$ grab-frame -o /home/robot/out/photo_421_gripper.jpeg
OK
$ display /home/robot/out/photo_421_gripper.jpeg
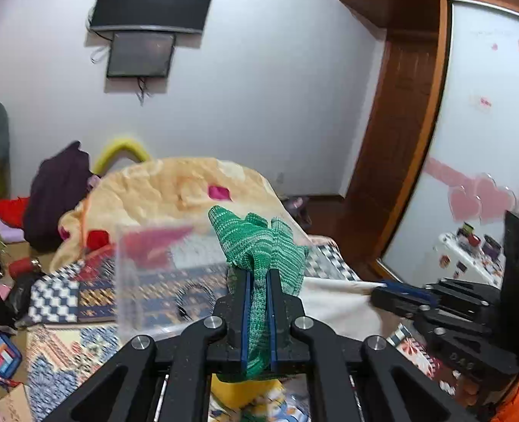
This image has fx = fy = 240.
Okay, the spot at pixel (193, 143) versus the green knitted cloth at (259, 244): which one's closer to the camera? The green knitted cloth at (259, 244).
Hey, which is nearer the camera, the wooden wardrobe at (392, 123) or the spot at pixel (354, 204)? The wooden wardrobe at (392, 123).
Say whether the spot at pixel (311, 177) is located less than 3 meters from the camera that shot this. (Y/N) Y.
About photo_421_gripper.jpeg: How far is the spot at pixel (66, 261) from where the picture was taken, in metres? 0.42 meters.
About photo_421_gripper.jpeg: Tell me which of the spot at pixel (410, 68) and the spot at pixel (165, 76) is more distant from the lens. The spot at pixel (410, 68).
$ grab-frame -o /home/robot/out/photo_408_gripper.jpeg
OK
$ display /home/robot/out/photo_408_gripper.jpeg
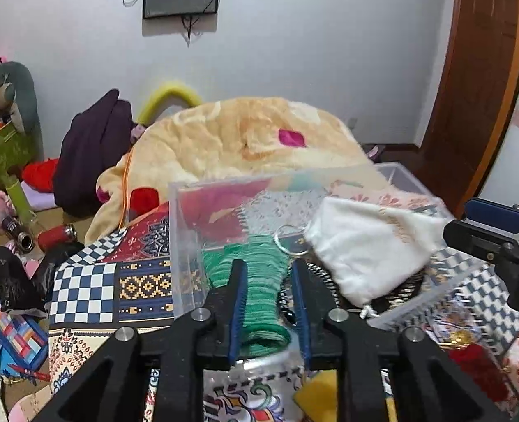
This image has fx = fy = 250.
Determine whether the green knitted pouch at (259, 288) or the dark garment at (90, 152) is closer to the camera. The green knitted pouch.
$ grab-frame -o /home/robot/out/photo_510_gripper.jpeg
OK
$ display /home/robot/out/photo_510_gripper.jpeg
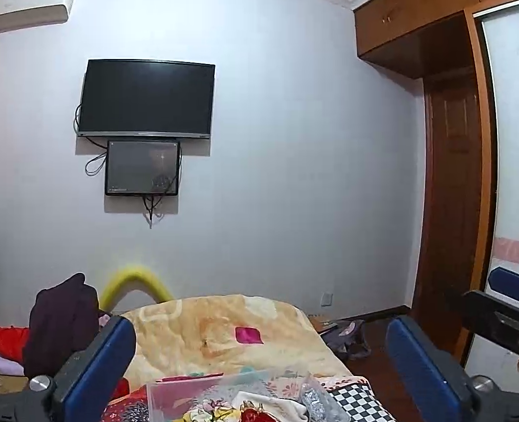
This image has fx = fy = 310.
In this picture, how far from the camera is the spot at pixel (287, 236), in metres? 1.92 meters.
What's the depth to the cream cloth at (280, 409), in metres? 0.35 meters.
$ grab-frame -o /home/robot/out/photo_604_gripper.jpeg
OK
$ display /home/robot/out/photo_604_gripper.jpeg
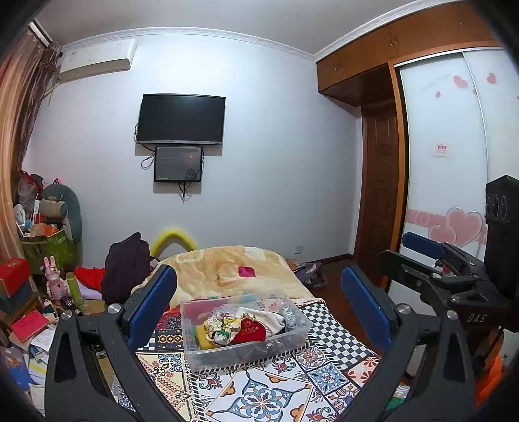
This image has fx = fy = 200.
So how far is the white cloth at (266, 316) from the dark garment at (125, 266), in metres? 0.78 meters.
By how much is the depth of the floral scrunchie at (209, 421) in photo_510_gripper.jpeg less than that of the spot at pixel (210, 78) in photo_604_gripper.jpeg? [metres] 1.20 meters.
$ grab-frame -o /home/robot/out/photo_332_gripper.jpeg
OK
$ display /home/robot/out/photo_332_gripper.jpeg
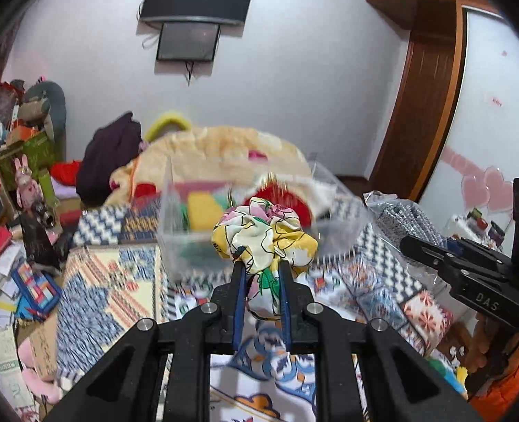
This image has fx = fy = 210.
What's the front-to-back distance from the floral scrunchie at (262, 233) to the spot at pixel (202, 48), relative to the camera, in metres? 0.92 meters.
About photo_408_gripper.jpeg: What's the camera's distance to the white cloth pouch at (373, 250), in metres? 0.19 meters.
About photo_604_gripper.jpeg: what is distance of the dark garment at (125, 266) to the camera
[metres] 0.78 meters.
